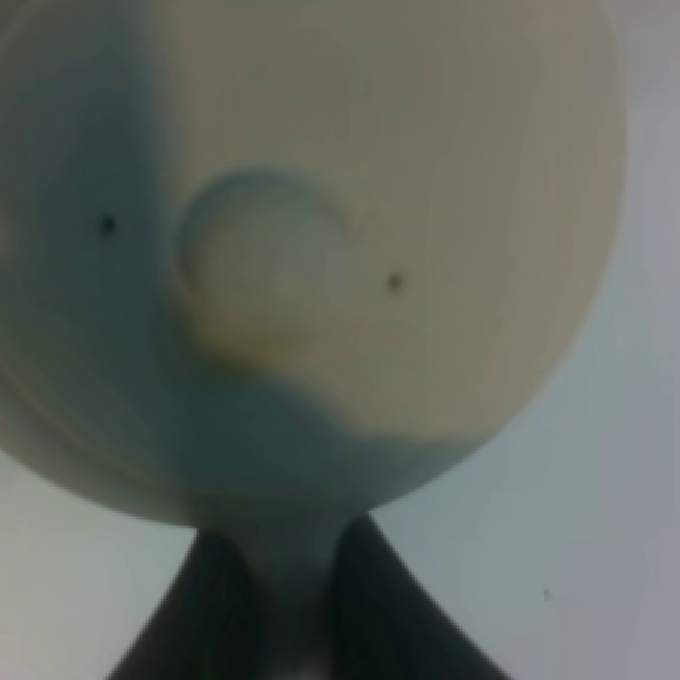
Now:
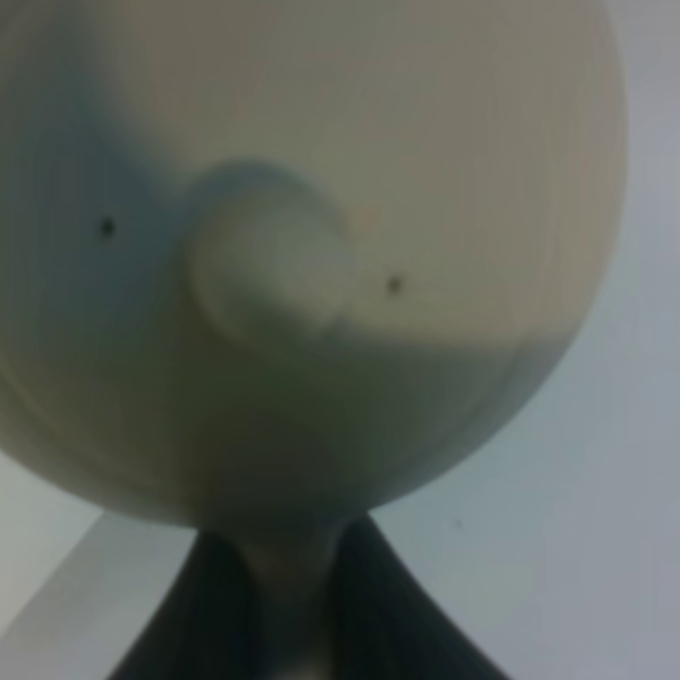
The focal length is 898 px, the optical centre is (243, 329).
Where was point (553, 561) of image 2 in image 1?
[654, 624]
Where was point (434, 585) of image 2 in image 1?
[533, 661]
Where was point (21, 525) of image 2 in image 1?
[110, 630]
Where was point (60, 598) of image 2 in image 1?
out of view
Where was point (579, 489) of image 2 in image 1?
[668, 544]
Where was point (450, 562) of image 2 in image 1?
[546, 635]
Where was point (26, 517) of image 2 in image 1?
[114, 622]
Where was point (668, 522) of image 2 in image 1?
out of view
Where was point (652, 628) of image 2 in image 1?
out of view
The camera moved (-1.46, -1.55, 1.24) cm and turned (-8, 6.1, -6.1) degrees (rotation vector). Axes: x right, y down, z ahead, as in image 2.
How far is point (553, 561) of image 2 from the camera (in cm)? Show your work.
Match in image 1: (654, 624)
Lens distortion: small
Without the rotation = (654, 624) rotated by (8, -6.1, 6.1) degrees = (507, 515)
Disparity in x = 507 − 553 = -46 px
Pixels from centre = 507 − 243 = 264 px
Depth = (focal length × move right − pixels from centre × move ahead) ÷ disparity = (898 × (-1.46) − 264 × 1.24) ÷ (-46) = (-1311.08 − 327.36) ÷ (-46) = -1638.44 ÷ (-46) = 35.6 cm
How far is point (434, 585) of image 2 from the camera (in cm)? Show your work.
Match in image 1: (533, 661)
Lens distortion: small
Without the rotation = (533, 661) rotated by (8, -6.1, 6.1) degrees = (393, 540)
Disparity in y = 540 − 585 = -45 px
Pixels from centre = 540 − 329 = 211 px
Depth = (focal length × move down − pixels from centre × move ahead) ÷ disparity = (898 × (-1.55) − 211 × 1.24) ÷ (-45) = (-1391.9 − 261.64) ÷ (-45) = -1653.54 ÷ (-45) = 36.7 cm
